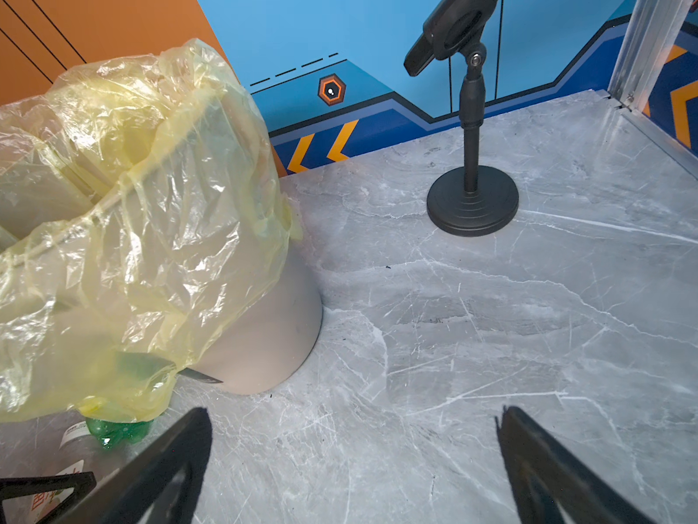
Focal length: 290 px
what is distance between point (555, 225) and the yellow bag near (127, 228)
(Unit: centimeters) Reply in plain English.
Answer: Roughly 40.2 cm.
depth from camera for the yellow bag near (127, 228)
(Unit: centimeters) Reply in plain English.
Answer: Looks like 13.9 cm.
How far from the camera would you say point (540, 459) is? (Unit: centimeters) Reply in plain English.
Answer: 7.4 cm.
Need the closer of point (555, 225) and point (340, 476) to the camera. Reply in plain English.
Answer: Should be point (340, 476).
Can you measure point (340, 476) to point (243, 361)? (Unit: centimeters) Reply in plain English.
Answer: 13.0 cm or so.
